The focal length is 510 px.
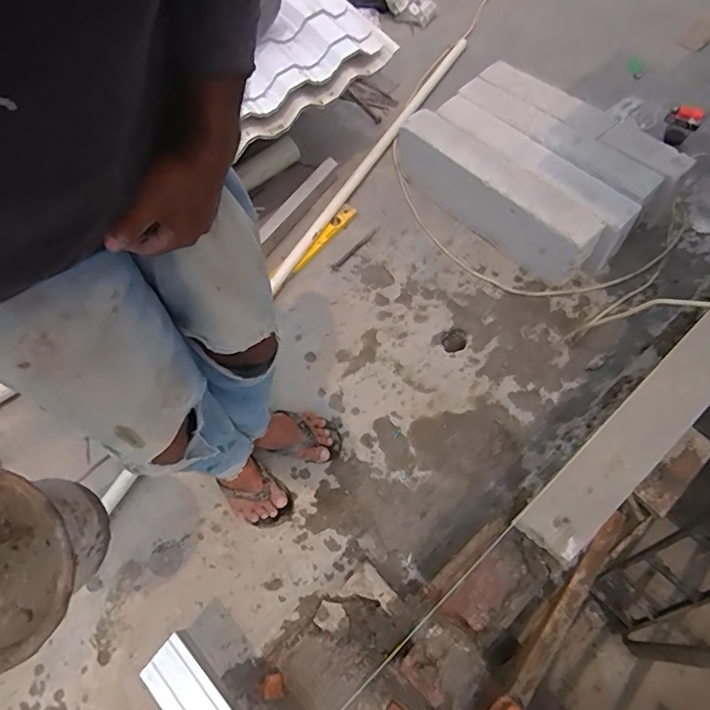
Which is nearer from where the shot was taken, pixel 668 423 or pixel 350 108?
pixel 668 423

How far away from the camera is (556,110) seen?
1.303 meters

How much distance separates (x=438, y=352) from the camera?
1.257 m

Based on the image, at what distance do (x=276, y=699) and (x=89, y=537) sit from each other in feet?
1.647

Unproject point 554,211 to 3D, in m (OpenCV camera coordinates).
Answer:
(0.471, -0.337, 1.173)

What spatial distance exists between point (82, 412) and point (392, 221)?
1063mm

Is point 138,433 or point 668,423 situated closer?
point 138,433

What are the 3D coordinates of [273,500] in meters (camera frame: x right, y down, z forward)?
(-0.165, 0.295, 1.064)

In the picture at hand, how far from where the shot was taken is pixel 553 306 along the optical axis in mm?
1291

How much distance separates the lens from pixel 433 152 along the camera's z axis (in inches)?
52.07

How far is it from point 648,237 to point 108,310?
4.361 feet

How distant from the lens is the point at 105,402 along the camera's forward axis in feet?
1.984

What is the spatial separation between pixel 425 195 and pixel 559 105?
416mm

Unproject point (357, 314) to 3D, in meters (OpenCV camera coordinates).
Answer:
(0.007, -0.104, 1.294)

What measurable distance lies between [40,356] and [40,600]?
289mm

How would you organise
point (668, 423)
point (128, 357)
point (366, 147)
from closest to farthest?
point (128, 357), point (668, 423), point (366, 147)

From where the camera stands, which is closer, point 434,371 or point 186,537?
point 186,537

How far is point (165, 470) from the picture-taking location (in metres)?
0.759

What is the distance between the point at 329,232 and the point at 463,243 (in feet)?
1.237

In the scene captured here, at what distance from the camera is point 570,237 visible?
3.749ft

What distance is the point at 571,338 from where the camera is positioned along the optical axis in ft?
4.054

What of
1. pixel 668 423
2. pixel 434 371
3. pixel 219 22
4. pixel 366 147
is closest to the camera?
pixel 219 22

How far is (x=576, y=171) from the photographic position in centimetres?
122.8
